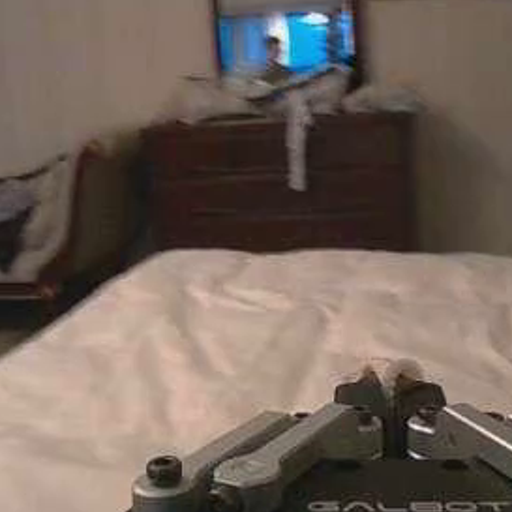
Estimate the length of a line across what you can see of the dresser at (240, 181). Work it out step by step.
Actual size ≈ 115.5 cm
Edge pixels: (147, 181), (411, 181)
Apparent size = 411 − 147 = 264 px
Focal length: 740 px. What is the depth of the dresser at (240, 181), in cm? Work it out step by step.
Distance = focal length × actual size / apparent size = 740 × 115.5 / 264 = 323.8 cm
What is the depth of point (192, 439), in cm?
79.7
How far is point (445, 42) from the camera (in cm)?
346.0
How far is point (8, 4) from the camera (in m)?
3.669
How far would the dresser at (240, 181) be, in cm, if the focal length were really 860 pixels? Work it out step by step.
Distance = focal length × actual size / apparent size = 860 × 115.5 / 264 = 376.2 cm
